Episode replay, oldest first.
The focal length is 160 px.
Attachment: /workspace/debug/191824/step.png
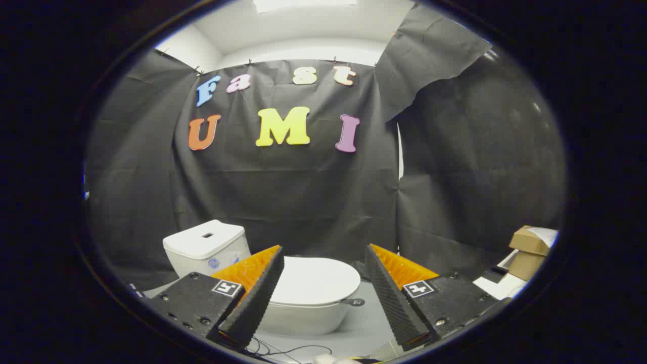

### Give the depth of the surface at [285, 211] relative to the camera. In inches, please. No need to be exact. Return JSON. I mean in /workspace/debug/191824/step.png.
{"value_in": 40}

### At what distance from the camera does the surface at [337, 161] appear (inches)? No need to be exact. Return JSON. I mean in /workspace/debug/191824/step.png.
{"value_in": 40}

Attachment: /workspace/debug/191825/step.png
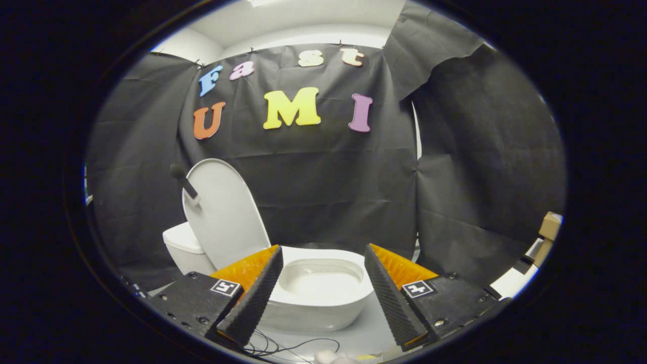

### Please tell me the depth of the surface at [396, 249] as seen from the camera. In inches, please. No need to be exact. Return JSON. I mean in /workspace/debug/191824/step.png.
{"value_in": 40}

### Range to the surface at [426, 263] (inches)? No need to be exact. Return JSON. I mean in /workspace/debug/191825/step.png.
{"value_in": 25}

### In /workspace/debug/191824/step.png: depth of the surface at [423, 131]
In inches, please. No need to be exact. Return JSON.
{"value_in": 31}

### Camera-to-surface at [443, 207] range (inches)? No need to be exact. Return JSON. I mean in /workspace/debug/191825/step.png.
{"value_in": 24}

